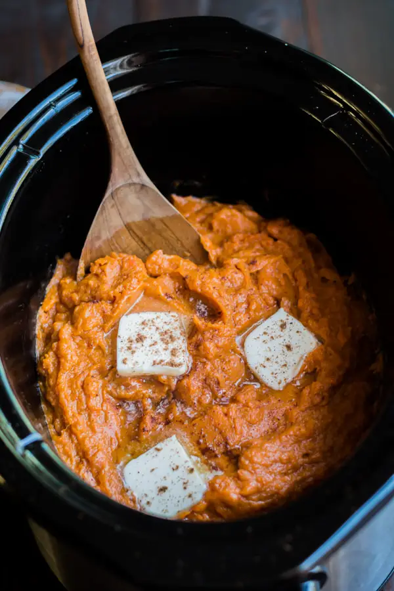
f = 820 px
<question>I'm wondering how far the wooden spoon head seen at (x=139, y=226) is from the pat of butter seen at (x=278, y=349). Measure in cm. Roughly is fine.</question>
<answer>Looks like 10 cm.</answer>
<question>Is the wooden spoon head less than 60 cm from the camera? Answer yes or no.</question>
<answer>Yes.</answer>
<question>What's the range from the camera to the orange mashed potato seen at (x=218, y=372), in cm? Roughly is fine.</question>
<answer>I'd say 41 cm.</answer>
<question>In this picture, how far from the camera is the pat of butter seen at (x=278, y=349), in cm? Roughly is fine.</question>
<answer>I'd estimate 41 cm.</answer>
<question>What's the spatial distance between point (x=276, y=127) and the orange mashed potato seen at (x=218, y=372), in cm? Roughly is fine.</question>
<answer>roughly 13 cm</answer>
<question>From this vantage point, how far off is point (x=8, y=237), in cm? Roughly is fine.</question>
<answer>Estimated at 38 cm.</answer>
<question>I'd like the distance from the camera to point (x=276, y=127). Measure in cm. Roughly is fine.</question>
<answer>It's roughly 42 cm from the lens.</answer>
